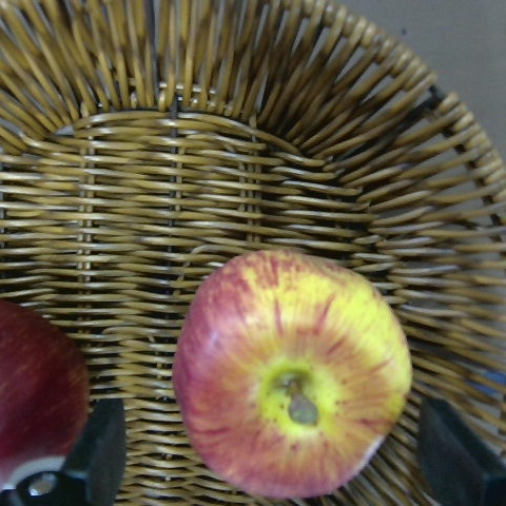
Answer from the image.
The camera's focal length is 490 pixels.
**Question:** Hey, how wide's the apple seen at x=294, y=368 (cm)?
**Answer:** 6.1 cm

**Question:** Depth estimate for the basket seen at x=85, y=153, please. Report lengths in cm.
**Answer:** 17.6 cm

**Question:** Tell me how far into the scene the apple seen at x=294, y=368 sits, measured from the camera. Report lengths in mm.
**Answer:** 122 mm

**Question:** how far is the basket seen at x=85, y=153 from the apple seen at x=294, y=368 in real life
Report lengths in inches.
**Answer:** 4.2 in

